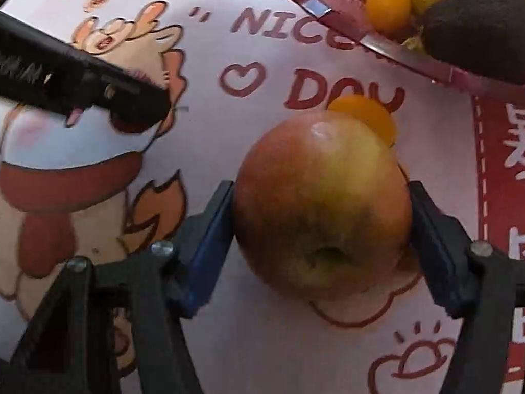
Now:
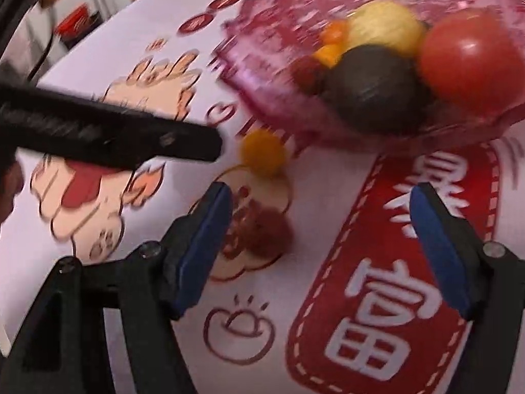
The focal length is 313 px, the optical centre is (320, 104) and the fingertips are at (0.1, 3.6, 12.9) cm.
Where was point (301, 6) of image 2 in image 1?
out of view
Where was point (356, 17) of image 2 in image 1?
out of view
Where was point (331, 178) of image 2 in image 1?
[439, 143]
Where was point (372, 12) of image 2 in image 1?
out of view
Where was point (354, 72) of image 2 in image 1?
[489, 10]
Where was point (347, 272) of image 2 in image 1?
[503, 247]
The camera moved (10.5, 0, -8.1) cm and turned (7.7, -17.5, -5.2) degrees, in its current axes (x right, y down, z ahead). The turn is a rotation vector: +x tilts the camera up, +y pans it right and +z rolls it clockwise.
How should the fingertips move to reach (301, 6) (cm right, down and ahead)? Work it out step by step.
In image 1: out of view, so can't triangulate
Estimated depth ≈ 31.7 cm
Right of the camera ≈ -2.0 cm
Down from the camera ≈ -10.3 cm
Offset = (right, down, depth) - fingertips = (-2.0, -10.3, 31.7) - (0.1, 3.6, 12.9) = (-2.1, -13.9, 18.8) cm
Between the fingers? no
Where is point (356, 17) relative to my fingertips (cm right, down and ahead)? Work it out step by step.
In image 1: out of view, so can't triangulate
Estimated depth ≈ 23.1 cm
Right of the camera ≈ 2.7 cm
Down from the camera ≈ -6.6 cm
Offset = (right, down, depth) - fingertips = (2.7, -6.6, 23.1) - (0.1, 3.6, 12.9) = (2.6, -10.2, 10.2) cm
Between the fingers? no
